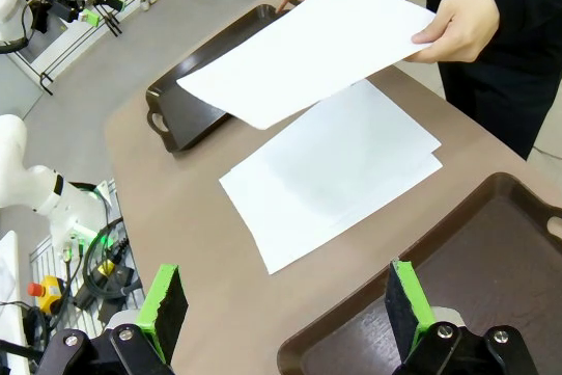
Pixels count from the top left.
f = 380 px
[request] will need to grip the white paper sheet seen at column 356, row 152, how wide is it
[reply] 12.4 inches
